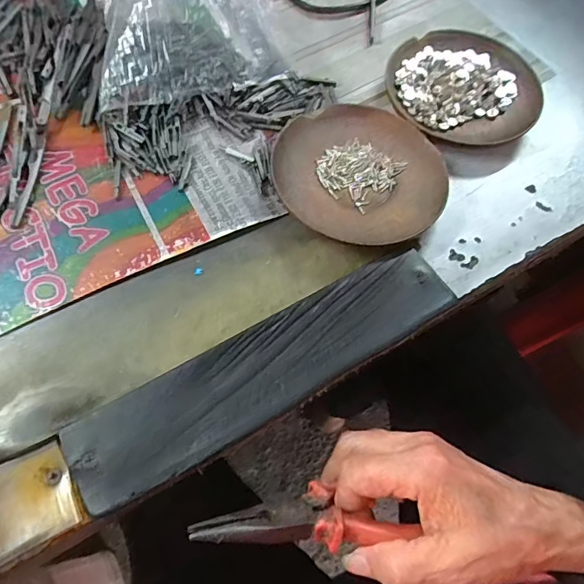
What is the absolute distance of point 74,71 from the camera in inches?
13.74

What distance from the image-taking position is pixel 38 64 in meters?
0.343

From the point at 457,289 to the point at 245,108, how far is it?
0.196 metres

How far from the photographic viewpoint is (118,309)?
279 millimetres

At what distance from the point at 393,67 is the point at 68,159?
0.250m

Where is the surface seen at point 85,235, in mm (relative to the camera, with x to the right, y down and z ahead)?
(-132, -36, 300)

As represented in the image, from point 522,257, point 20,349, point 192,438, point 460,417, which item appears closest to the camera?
point 192,438

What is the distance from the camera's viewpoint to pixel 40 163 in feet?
1.052

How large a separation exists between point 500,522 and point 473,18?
1.316ft

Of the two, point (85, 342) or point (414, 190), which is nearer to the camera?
point (85, 342)

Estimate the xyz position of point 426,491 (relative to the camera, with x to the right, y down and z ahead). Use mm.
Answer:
(66, 99, 232)

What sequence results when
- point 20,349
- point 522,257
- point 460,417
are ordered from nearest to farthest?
point 20,349 → point 522,257 → point 460,417

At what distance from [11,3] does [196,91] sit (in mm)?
187

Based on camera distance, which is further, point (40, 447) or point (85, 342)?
point (85, 342)

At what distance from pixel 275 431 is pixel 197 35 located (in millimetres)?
703

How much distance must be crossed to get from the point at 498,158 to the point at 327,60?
157mm

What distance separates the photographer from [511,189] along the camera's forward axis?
333 millimetres

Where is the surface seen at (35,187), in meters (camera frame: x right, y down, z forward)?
(-0.172, -0.070, 0.315)

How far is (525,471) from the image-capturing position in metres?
0.507

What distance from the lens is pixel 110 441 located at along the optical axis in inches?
9.35

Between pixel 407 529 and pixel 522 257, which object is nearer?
pixel 407 529

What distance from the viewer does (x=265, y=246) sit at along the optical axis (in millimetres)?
302

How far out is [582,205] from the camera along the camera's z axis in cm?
32.3
